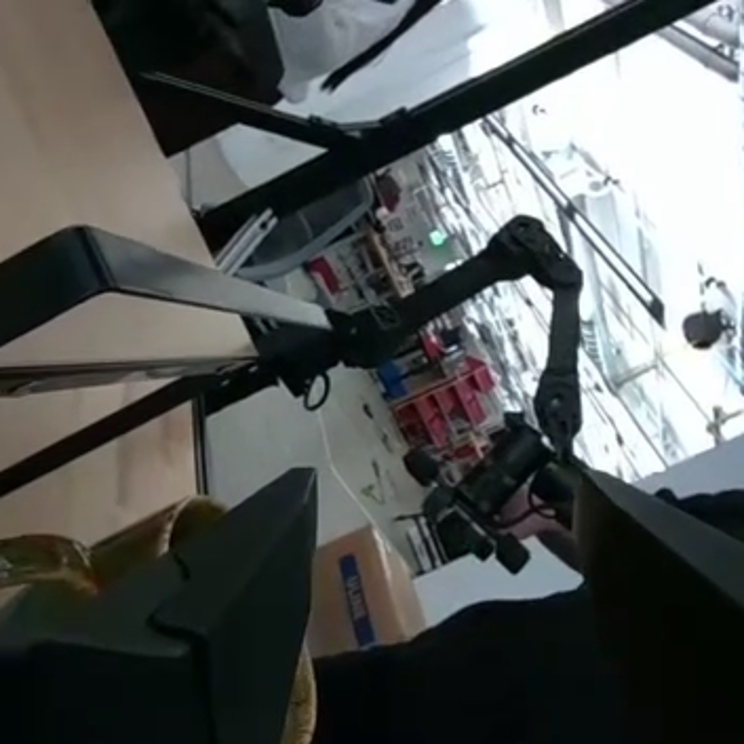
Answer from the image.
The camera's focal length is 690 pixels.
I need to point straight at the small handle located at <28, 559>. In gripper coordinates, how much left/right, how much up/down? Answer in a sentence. The sideways and vertical offset from the gripper's axis to the small handle located at <28, 559> is 11.7 cm left and 6.0 cm down.
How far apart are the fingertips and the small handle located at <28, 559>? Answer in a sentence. Measured at the fingertips, my distance to the small handle located at <28, 559> is 15.0 cm.
